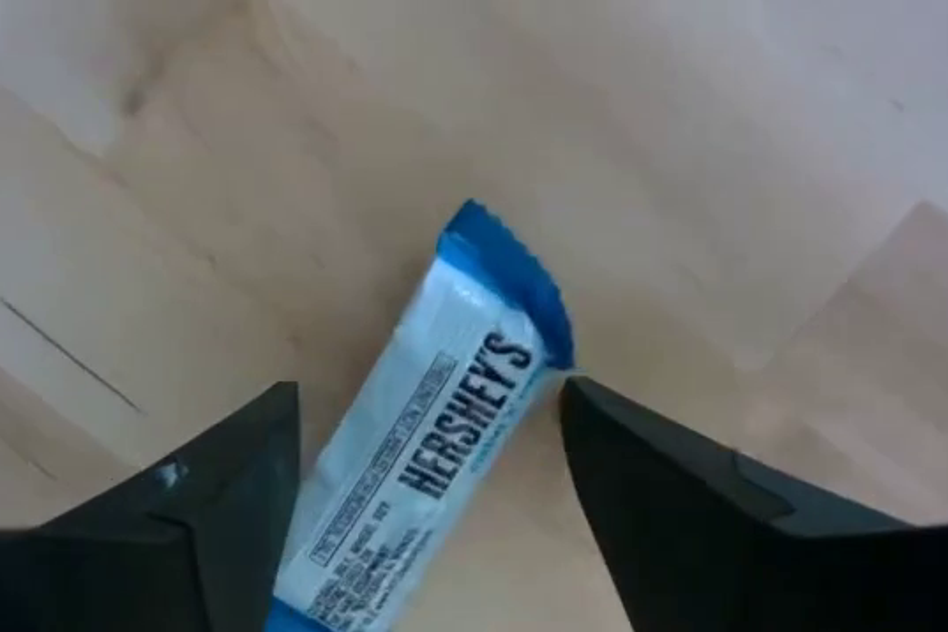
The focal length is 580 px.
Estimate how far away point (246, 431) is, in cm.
8.1
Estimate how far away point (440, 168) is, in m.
0.11
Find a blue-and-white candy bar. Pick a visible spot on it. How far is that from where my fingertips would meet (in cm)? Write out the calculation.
Where the fingertips would meet: pixel (449, 414), depth ≈ 10.9 cm
Blue-and-white candy bar: pixel (422, 452), depth ≈ 10.1 cm
Forward = object depth - fingertip depth = 10.1 - 10.9 = -0.8 cm
Right of the fingertips ≈ -0.5 cm
Down from the fingertips ≈ 0.5 cm
Distance = sqrt(forward^2 + right^2 + down^2) = sqrt((-0.8)^2 + (-0.5)^2 + 0.5^2) = 1.1 cm
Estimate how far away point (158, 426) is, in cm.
11.8
